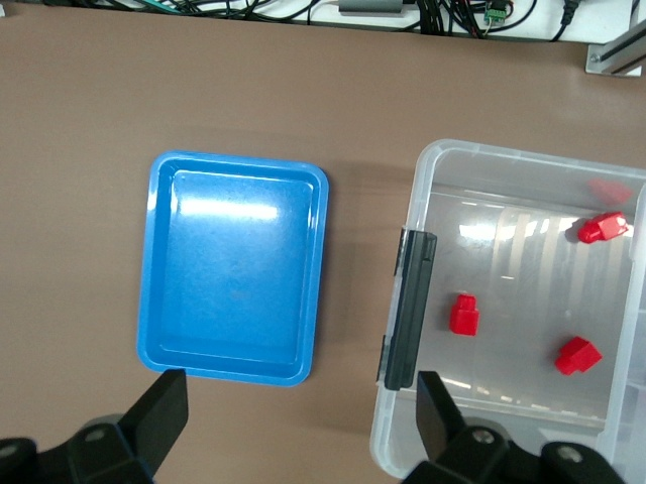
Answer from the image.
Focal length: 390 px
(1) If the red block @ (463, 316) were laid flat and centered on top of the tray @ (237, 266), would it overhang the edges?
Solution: no
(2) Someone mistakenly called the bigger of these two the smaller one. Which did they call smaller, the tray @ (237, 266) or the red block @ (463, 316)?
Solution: the tray
